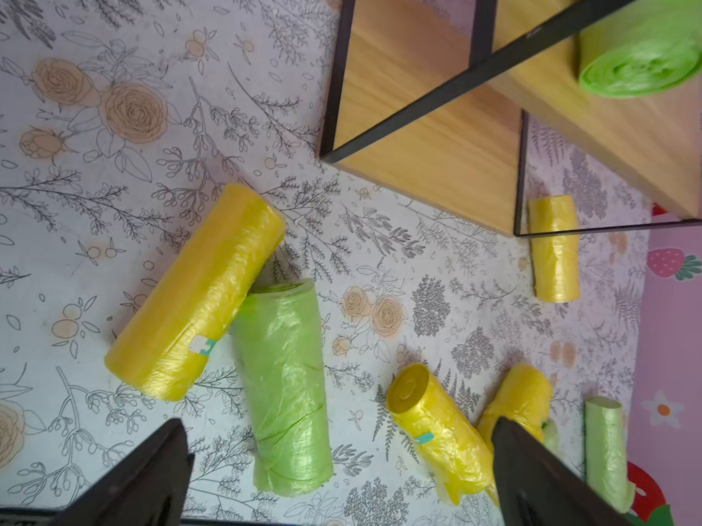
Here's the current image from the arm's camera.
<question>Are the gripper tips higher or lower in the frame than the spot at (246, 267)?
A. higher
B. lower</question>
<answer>B</answer>
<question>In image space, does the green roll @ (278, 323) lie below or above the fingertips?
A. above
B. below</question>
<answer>A</answer>
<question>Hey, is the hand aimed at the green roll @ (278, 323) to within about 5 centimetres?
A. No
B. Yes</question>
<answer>A</answer>
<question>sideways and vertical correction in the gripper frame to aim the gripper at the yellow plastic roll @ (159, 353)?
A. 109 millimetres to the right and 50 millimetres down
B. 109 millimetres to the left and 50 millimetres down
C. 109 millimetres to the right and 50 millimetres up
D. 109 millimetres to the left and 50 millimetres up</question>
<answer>B</answer>
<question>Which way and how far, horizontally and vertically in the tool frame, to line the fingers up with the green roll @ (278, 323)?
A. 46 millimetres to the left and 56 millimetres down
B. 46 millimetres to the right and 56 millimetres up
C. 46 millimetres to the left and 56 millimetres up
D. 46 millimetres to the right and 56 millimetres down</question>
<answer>A</answer>
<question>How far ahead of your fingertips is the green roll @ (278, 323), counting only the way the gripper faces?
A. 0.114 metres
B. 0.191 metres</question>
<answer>A</answer>
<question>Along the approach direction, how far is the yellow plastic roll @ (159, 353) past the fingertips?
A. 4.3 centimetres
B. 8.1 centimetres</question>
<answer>B</answer>
